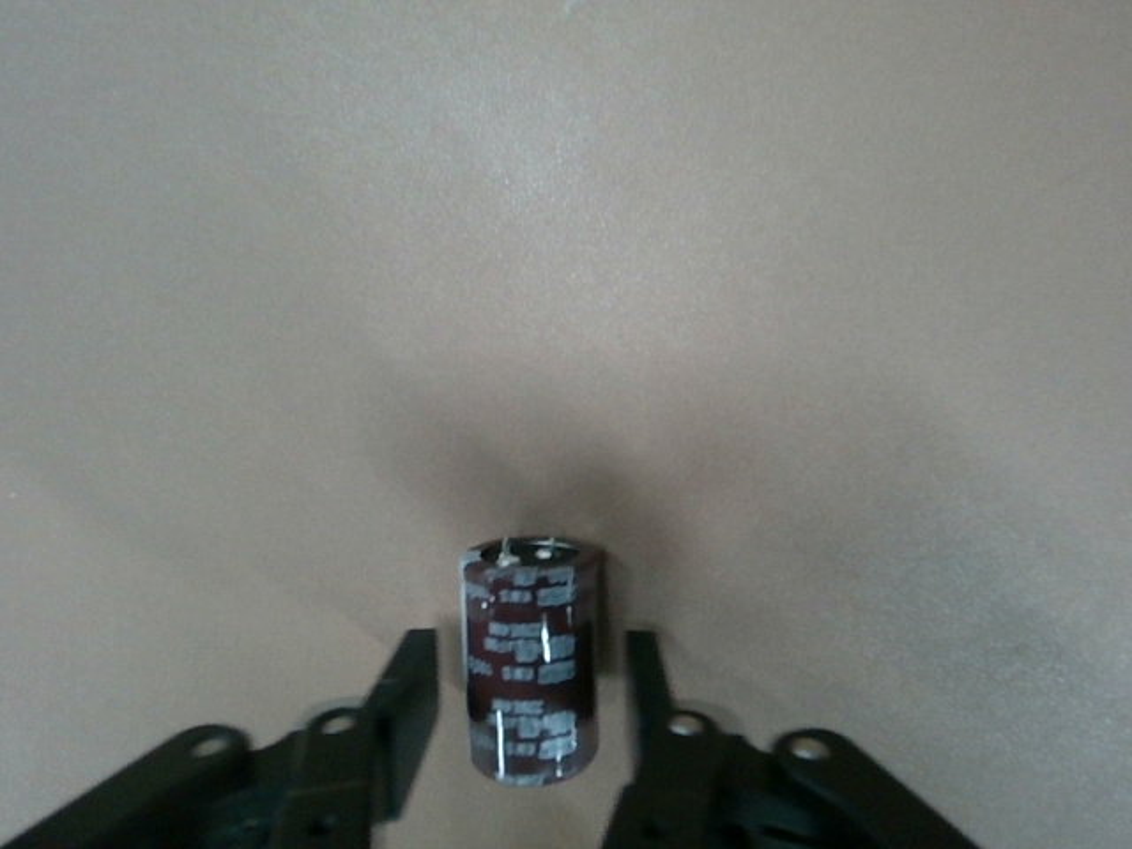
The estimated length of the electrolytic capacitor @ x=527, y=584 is 0.050 metres.
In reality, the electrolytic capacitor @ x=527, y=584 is 0.027 metres wide.
